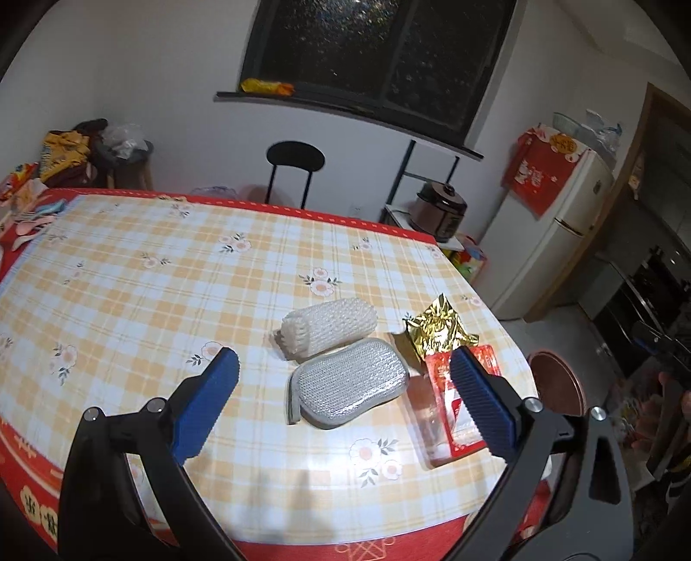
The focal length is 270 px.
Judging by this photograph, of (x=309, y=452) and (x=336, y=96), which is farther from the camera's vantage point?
(x=336, y=96)

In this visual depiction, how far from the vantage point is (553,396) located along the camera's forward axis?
517mm

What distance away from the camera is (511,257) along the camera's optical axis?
1510 millimetres

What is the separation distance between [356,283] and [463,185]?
1.498m

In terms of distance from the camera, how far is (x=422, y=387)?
1.151 feet

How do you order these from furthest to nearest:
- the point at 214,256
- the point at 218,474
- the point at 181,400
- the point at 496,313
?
the point at 496,313 → the point at 214,256 → the point at 218,474 → the point at 181,400

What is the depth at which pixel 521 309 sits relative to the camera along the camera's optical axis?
1713 millimetres

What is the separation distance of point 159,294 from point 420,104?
1620mm

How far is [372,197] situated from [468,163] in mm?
694

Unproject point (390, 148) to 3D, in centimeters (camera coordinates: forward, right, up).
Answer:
(134.4, 24.8, 71.3)

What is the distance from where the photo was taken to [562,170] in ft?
3.522

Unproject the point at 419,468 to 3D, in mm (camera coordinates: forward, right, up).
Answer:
(256, 91, -236)

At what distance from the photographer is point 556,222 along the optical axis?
1166 mm

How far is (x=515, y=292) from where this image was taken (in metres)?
1.515

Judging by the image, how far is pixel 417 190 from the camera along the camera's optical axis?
5.138 feet

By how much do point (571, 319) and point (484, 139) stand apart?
2.220 m
